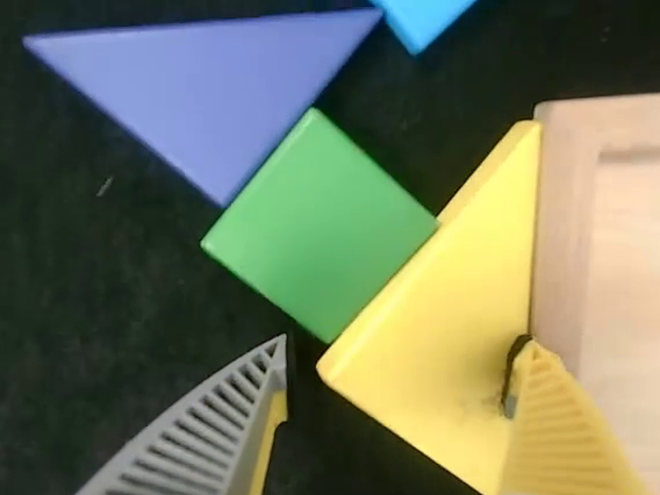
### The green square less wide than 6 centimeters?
yes

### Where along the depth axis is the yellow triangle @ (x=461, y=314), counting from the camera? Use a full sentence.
Seen from the camera, the yellow triangle @ (x=461, y=314) lies at a depth of 11.1 centimeters.

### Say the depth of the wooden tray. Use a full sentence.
In this image, the depth of the wooden tray is roughly 10.8 centimeters.

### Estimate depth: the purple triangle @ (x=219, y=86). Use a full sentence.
The camera sees the purple triangle @ (x=219, y=86) at a depth of 9.7 centimeters.

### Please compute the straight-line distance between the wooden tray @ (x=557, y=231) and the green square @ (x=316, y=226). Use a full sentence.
The vector from the wooden tray to the green square has a length of 4.9 centimeters.

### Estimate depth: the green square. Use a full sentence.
In this image, the depth of the green square is roughly 10.2 centimeters.

